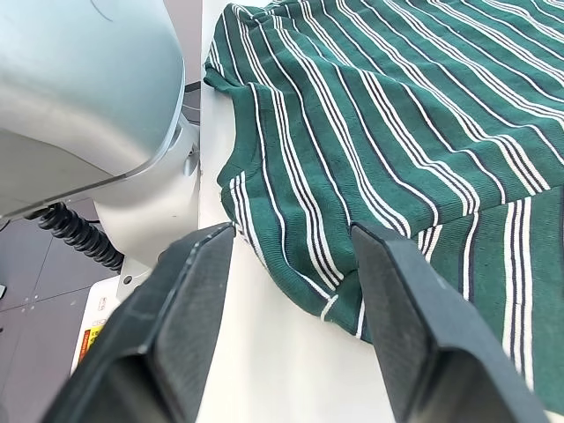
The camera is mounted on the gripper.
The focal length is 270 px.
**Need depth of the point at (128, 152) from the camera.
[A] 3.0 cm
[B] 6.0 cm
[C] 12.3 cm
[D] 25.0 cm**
[C] 12.3 cm

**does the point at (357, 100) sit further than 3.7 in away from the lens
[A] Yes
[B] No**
[A] Yes

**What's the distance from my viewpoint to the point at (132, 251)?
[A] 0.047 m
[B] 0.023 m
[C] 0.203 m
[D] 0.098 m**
[C] 0.203 m

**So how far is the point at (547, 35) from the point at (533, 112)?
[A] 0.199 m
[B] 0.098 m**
[B] 0.098 m

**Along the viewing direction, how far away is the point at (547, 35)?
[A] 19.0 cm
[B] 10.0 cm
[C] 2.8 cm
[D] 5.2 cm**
[A] 19.0 cm

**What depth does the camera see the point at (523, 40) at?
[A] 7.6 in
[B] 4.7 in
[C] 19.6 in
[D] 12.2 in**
[A] 7.6 in

